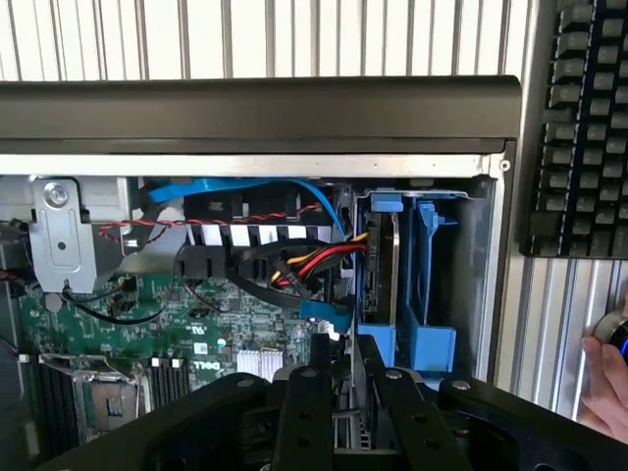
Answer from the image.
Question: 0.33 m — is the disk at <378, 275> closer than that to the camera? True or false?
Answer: True.

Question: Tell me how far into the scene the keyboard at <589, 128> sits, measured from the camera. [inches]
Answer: Approximately 12 in.

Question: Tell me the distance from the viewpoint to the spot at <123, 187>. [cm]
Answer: Around 21 cm.

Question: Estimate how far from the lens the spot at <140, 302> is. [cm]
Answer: Somewhere near 38 cm.

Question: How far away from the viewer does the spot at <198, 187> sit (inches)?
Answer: It's about 8 in away.

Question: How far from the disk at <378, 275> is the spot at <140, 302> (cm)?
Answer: Just about 27 cm.

